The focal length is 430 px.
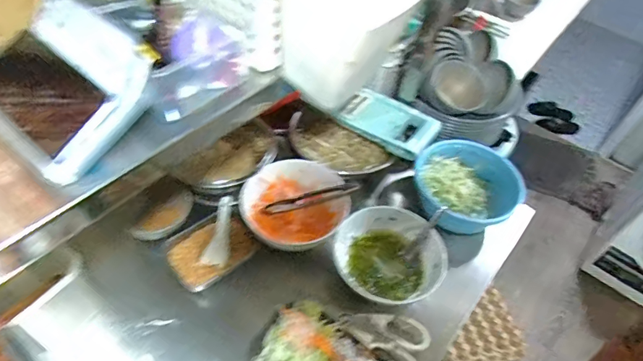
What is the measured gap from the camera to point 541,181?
6.302 ft

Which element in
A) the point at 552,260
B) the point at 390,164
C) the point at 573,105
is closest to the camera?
the point at 390,164

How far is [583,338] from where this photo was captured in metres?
1.523

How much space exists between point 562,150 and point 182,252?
2.005 meters

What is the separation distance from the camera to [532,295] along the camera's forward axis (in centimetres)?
161.4

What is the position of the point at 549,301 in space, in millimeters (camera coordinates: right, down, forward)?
(864, 459, 1616)

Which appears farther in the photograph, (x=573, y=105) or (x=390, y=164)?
(x=573, y=105)

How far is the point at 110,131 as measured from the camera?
352 millimetres

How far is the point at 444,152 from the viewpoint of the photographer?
0.838 m

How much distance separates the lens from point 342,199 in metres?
0.745

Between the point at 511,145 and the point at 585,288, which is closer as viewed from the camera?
the point at 511,145

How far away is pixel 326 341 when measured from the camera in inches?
23.39

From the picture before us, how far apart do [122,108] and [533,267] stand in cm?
187.5

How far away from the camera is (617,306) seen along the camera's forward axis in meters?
1.596

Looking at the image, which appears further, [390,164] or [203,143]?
[390,164]

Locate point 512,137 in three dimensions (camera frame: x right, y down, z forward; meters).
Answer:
(0.581, -0.131, 1.293)

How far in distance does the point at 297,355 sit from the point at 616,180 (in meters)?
1.953

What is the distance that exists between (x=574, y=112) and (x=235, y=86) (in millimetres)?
2649

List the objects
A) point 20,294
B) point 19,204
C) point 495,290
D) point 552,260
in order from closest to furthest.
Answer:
point 19,204 < point 20,294 < point 495,290 < point 552,260

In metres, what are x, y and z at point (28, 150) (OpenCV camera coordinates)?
(-0.243, -0.025, 0.354)

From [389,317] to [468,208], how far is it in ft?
0.896

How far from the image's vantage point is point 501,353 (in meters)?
1.445

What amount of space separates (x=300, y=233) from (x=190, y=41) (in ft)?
1.361
